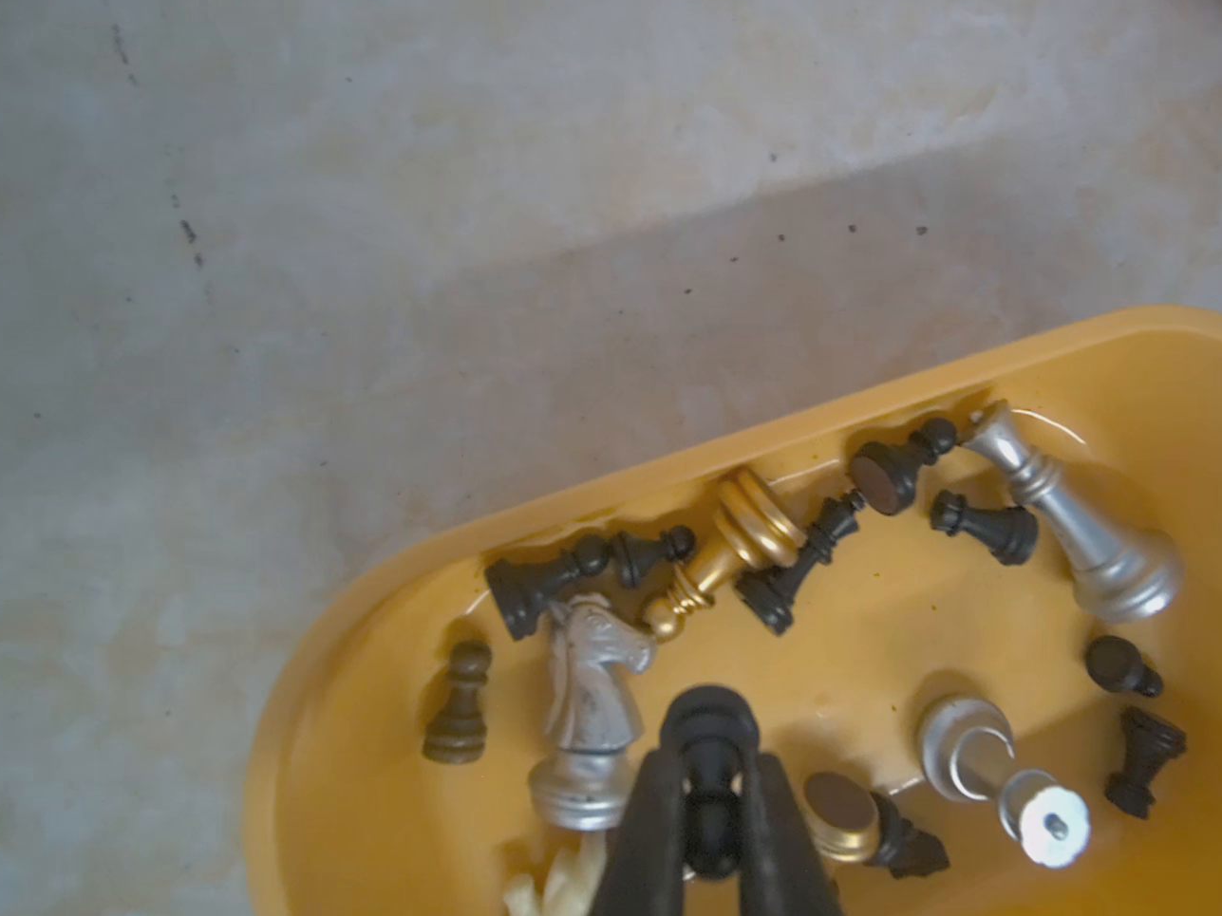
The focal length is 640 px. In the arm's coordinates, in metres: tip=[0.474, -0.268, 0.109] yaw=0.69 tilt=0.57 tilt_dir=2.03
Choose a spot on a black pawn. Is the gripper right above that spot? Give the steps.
Black pawn: at (707, 712)
Where the gripper would land: (687, 763)
Offset right in the image: about 0.004 m
Offset up in the image: about 0.007 m
Image right, in the arm's axes = (cos(yaw), sin(yaw)) = (cos(0.69), sin(0.69)) = (0.771, 0.637)
Image up, in the arm's axes = (-sin(yaw), cos(yaw)) = (-0.637, 0.771)
Move = offset right * image right + offset up * image up = 0.004 * (0.771, 0.637) + 0.007 * (-0.637, 0.771) = (-0.001, 0.008) m
Goal = tip + move = (0.474, -0.268) + (-0.001, 0.008) = (0.473, -0.260) m
Distance to move = sqrt((-0.001)^2 + 0.008^2) = 0.008 m
Lined up (within 0.02 m)? 0.008 < 0.02, so yes
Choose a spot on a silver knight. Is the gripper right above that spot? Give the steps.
Silver knight: at (593, 698)
Where the gripper would land: (687, 763)
Offset right in the image: about -0.014 m
Offset up in the image: about -0.014 m (as if seen from straight overhead; perspective puts the point's pixel above the landing spot)
Image right, in the arm's axes = (cos(yaw), sin(yaw)) = (cos(0.69), sin(0.69)) = (0.771, 0.637)
Image up, in the arm's axes = (-sin(yaw), cos(yaw)) = (-0.637, 0.771)
Move = offset right * image right + offset up * image up = -0.014 * (0.771, 0.637) + (-0.014) * (-0.637, 0.771) = (-0.002, -0.020) m
Goal = tip + move = (0.474, -0.268) + (-0.002, -0.020) = (0.472, -0.288) m
Distance to move = sqrt((-0.002)^2 + (-0.020)^2) = 0.02010 m
Lined up (within 0.02 m)? 0.02010 >= 0.02, so no
